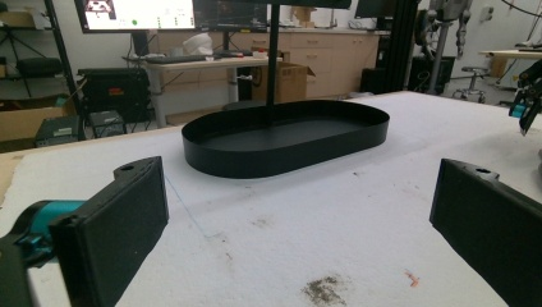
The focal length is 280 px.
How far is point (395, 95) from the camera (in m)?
0.680
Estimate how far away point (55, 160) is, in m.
0.311
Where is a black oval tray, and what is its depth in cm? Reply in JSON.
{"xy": [288, 150], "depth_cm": 27.9}
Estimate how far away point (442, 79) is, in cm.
352.7
